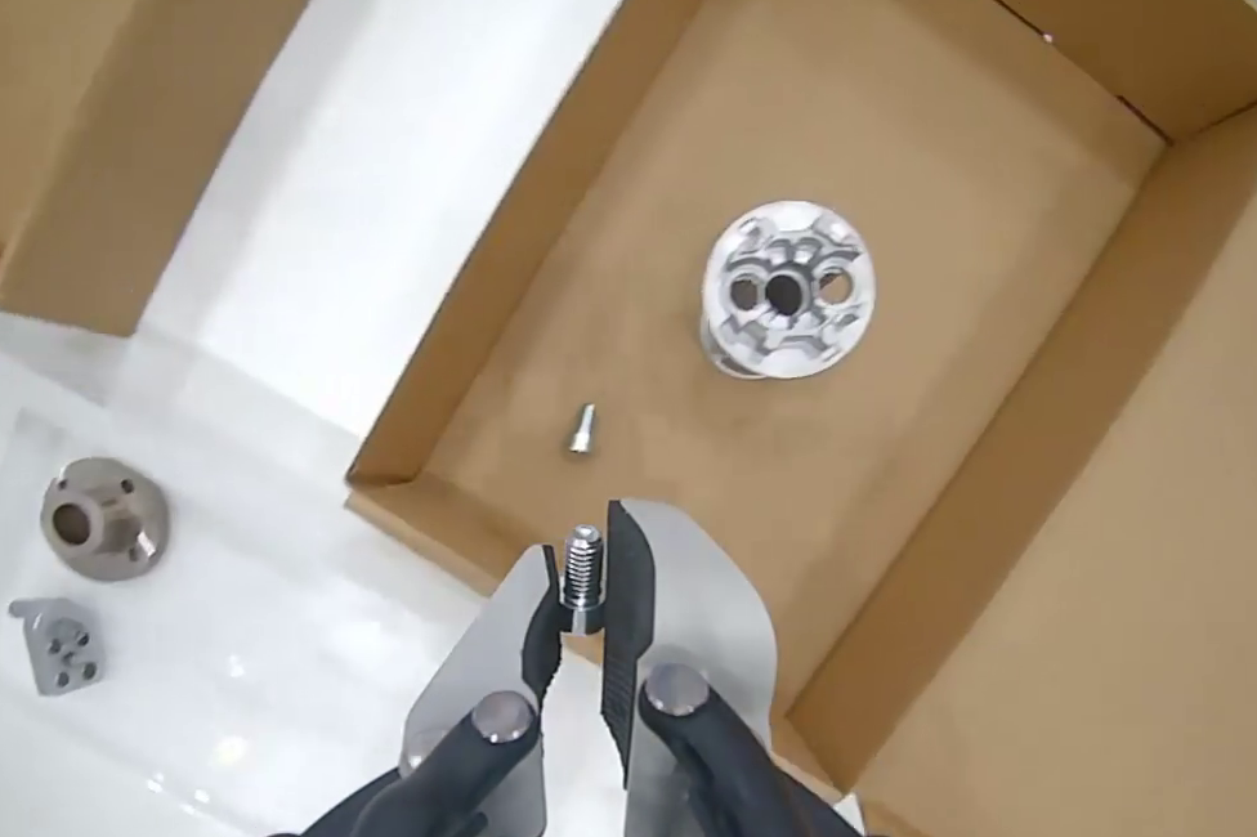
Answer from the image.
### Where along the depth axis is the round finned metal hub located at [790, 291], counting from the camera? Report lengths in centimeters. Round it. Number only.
21

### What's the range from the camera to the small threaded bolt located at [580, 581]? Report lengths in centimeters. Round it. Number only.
12

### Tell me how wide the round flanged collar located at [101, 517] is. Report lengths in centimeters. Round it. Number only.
6

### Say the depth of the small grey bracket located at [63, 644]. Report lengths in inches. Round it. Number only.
11

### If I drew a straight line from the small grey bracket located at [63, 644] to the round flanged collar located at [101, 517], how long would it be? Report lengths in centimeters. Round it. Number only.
7

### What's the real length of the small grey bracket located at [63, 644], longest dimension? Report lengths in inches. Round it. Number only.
2

